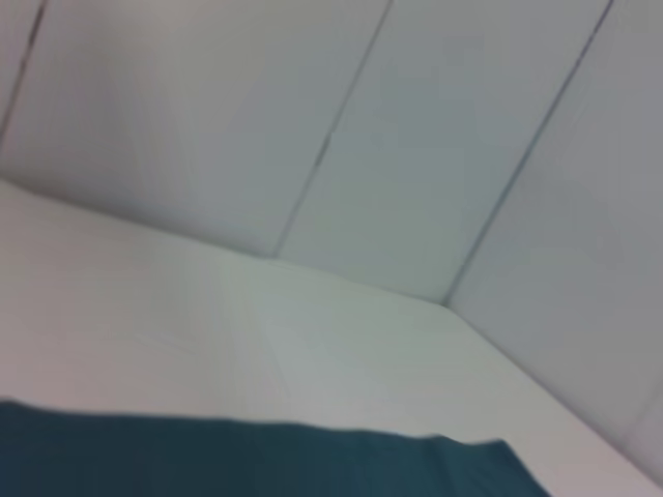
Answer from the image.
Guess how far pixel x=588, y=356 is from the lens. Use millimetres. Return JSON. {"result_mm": 934}
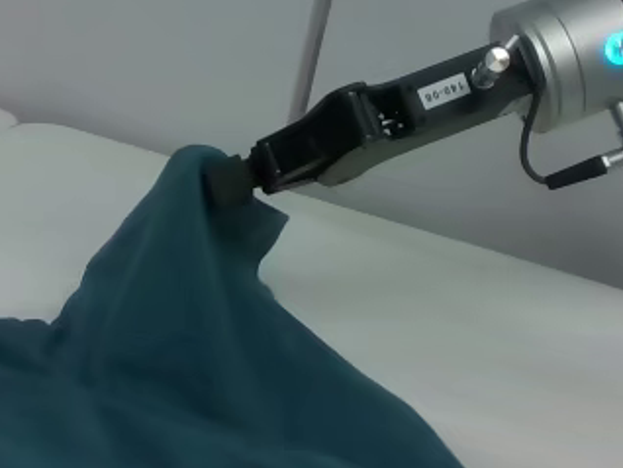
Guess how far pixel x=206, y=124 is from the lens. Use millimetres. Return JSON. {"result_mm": 814}
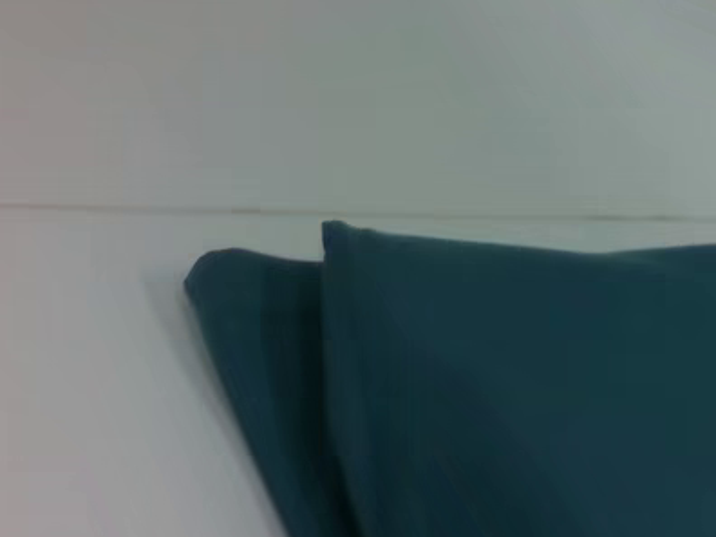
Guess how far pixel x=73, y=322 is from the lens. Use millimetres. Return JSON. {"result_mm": 294}
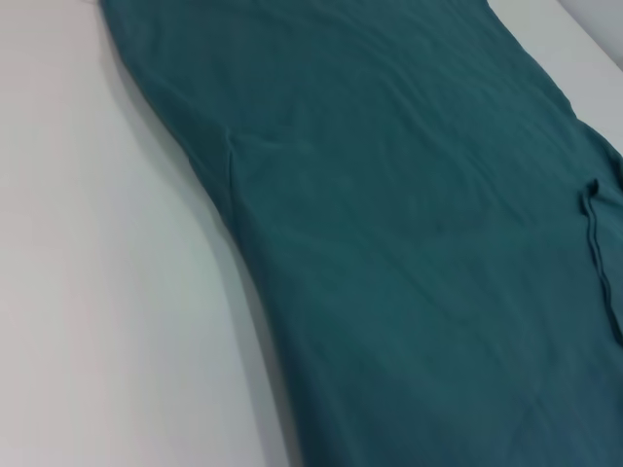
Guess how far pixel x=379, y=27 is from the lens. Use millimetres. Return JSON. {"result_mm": 540}
